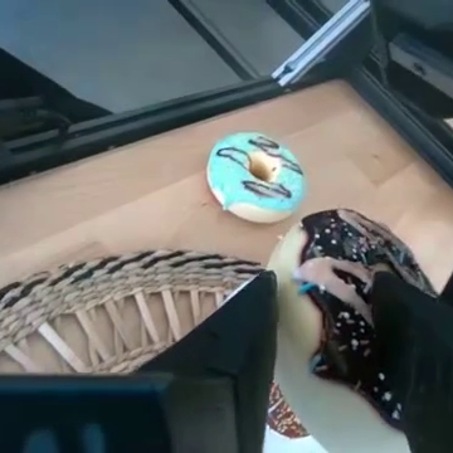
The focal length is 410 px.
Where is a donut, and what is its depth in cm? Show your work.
Position in the image: (256, 175)
Edges: (210, 155), (301, 200)
Span in the image = sqrt((301 - 210)**2 + (200 - 155)**2) = 102 px
Actual span ~ 8.0 cm
Depth = focal length * actual span / span in the image = 410 * 8.0 / 102 = 32.2 cm
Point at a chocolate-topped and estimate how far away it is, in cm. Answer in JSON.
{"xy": [352, 247], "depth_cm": 11.7}
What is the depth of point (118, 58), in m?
1.38
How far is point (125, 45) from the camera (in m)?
1.43
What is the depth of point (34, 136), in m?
0.28
